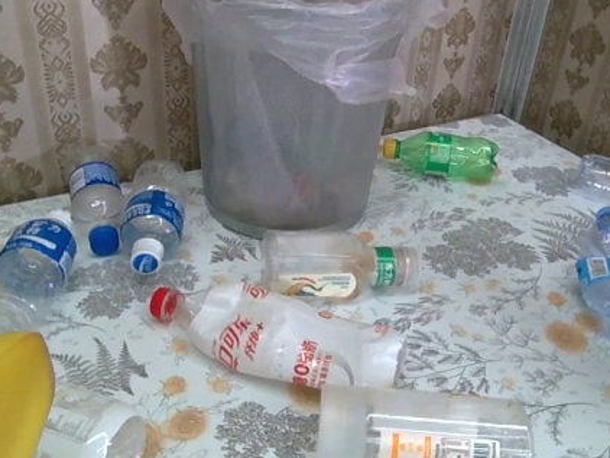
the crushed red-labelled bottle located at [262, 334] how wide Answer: roughly 71 mm
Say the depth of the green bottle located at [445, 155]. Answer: roughly 790 mm
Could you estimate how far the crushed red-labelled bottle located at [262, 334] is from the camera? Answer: roughly 475 mm
